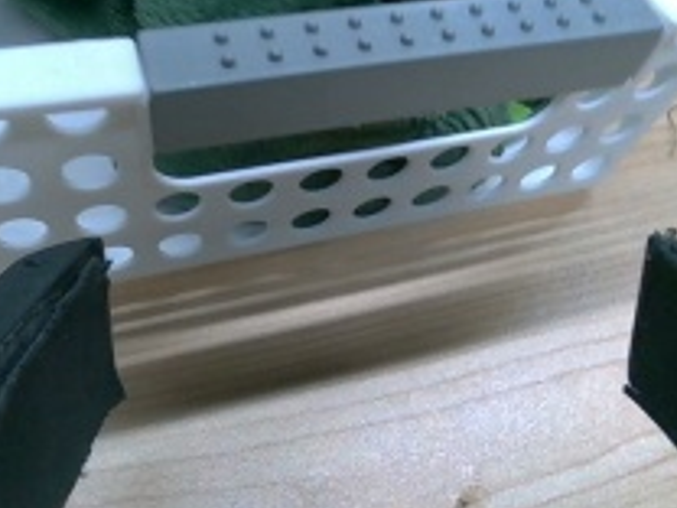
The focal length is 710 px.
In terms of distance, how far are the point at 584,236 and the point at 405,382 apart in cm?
6.5

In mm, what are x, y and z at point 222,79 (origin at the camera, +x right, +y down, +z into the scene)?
(-15, -23, 91)

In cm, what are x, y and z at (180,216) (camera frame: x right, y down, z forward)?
(-3.1, -0.7, 13.6)

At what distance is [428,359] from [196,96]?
0.290 feet

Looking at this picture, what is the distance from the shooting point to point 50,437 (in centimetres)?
7.6

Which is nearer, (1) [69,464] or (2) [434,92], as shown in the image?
(1) [69,464]

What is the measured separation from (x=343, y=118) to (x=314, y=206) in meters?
0.046

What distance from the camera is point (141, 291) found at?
0.514 ft

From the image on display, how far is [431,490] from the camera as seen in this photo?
0.469 ft

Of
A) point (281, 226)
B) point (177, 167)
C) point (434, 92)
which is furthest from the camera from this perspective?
point (281, 226)

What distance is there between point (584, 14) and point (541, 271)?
0.258 feet

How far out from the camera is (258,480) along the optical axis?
13.9cm

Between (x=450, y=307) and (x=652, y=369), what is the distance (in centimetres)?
7.0

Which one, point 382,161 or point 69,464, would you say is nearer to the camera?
point 69,464

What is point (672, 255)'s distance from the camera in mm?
92

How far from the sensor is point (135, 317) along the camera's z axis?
153 millimetres

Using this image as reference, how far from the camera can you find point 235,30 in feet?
0.310

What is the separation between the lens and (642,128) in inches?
6.43

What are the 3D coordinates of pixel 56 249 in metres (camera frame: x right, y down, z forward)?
(-0.036, -0.001, 0.089)

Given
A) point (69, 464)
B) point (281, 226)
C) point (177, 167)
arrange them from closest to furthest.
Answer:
point (69, 464) < point (177, 167) < point (281, 226)

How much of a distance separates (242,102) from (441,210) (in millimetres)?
84

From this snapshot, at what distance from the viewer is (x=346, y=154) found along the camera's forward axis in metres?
0.135
